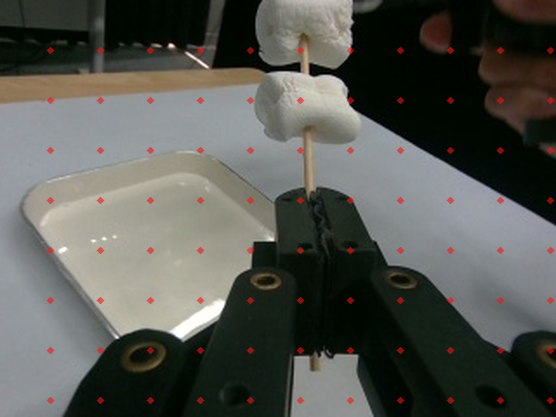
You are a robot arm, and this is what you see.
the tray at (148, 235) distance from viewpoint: 251 millimetres
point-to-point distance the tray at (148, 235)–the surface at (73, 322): 75 millimetres
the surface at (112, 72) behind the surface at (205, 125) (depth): 1452 millimetres
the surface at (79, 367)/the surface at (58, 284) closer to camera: the surface at (79, 367)
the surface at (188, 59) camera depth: 2317 millimetres
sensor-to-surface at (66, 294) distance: 202 millimetres
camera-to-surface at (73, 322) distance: 191 millimetres
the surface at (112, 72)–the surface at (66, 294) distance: 1937 millimetres
